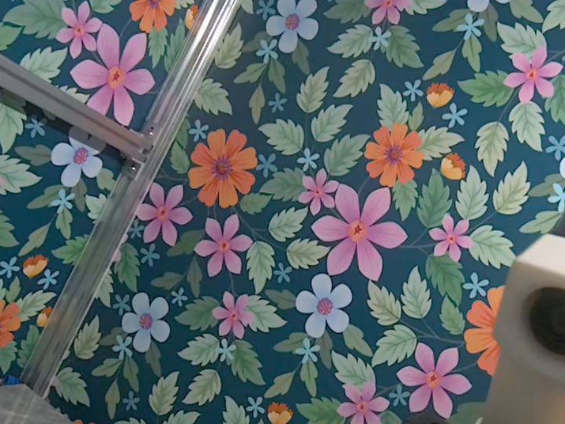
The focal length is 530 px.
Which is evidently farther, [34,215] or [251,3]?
[251,3]

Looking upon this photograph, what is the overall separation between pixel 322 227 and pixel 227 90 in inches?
10.60

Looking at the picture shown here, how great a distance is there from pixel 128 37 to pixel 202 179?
0.207 metres

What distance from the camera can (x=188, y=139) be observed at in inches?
36.77

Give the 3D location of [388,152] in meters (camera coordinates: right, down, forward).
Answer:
(0.159, -0.079, 0.795)

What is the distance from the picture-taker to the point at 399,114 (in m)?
0.801

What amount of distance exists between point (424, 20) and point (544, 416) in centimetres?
75.0

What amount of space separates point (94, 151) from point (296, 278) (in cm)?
34.6

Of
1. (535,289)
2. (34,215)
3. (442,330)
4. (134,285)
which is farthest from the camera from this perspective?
(134,285)

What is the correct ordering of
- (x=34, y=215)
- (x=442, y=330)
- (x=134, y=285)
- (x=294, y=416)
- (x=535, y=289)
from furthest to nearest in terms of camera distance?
(x=134, y=285) → (x=34, y=215) → (x=294, y=416) → (x=442, y=330) → (x=535, y=289)

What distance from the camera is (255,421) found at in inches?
31.15

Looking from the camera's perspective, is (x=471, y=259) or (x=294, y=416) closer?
(x=471, y=259)

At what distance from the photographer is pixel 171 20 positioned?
0.895 m

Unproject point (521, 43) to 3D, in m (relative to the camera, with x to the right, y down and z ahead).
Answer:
(0.340, -0.221, 0.751)

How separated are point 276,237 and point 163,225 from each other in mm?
199

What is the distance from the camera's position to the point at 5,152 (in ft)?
2.503

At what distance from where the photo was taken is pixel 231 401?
81.2 centimetres

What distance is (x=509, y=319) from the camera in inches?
5.36

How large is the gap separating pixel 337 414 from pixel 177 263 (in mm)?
346

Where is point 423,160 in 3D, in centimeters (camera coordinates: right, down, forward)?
(20.8, -6.7, 77.2)

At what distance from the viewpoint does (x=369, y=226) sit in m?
0.785

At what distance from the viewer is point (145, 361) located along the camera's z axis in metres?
0.880
